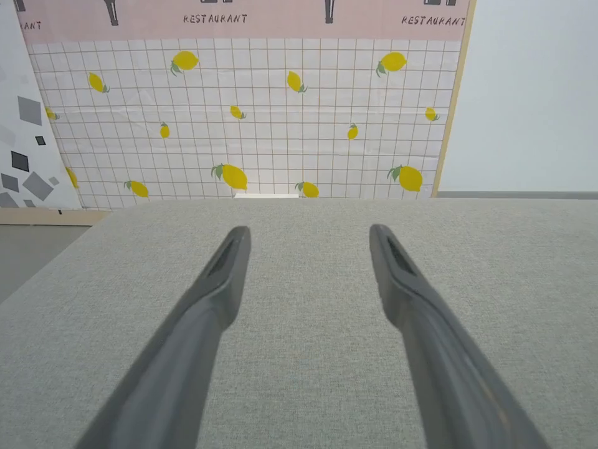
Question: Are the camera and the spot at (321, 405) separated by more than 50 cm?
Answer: No.

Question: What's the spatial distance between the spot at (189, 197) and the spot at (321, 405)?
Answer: 97.0 cm.

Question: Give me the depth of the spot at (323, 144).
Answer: 96.0 cm.

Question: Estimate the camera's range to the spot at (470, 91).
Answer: 103.0 cm.

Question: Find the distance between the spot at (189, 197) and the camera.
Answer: 107.0 cm.

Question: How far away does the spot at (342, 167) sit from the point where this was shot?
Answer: 99.8 cm.

